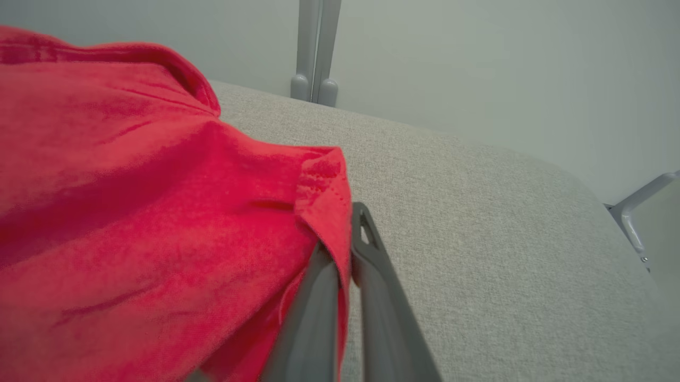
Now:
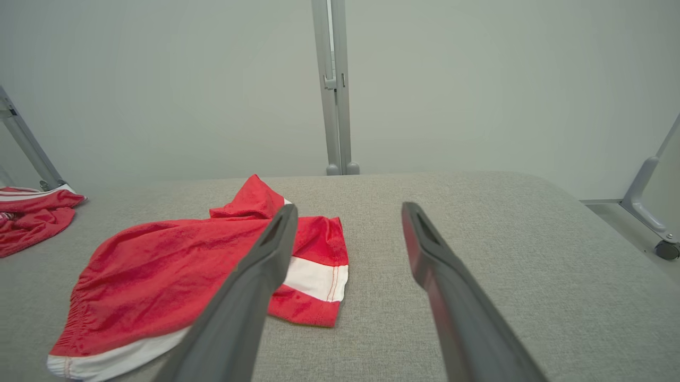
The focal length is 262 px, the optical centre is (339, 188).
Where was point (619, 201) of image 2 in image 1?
[609, 207]
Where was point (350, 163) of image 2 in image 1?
[327, 80]
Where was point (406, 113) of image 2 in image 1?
[426, 26]
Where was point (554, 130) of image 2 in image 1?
[596, 110]
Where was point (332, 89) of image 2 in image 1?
out of view
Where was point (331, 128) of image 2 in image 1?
[310, 17]
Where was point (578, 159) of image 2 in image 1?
[599, 153]
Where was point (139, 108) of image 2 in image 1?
out of view
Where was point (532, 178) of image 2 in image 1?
[580, 186]
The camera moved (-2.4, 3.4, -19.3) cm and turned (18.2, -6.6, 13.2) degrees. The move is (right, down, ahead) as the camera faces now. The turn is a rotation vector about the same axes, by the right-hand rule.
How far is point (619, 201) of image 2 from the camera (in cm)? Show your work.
In image 1: (609, 207)
Lens distortion: too large to triangulate
Estimated depth ≈ 79.9 cm
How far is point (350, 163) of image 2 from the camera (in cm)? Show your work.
In image 1: (327, 80)
Lens distortion: small
Corrected for the turn = (327, 80) rotated by (-18.2, 6.6, -13.2) degrees = (344, 170)
Parallax in y = 170 − 163 = 7 px, too small to triangulate
Estimated depth ≈ 79.1 cm
